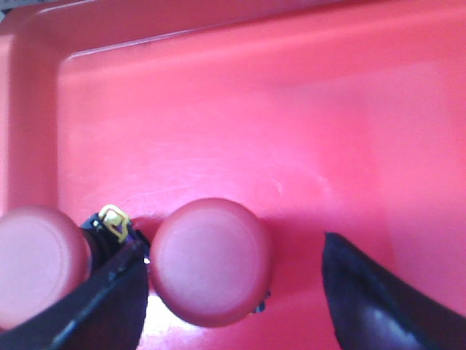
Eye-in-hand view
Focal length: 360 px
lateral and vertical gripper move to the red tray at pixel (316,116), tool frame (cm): 4.4 right / 2.6 up
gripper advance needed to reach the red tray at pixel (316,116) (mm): 102
